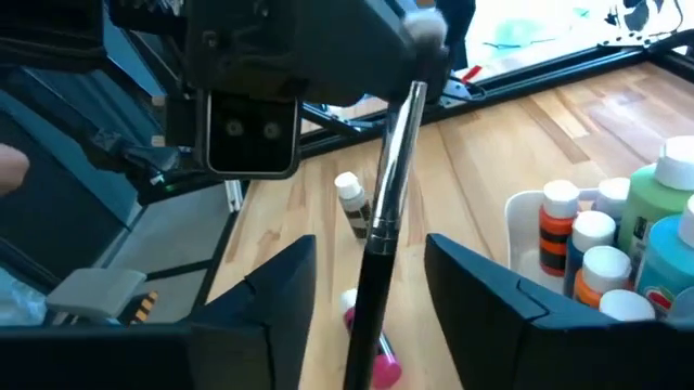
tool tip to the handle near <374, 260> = 24 millimeters
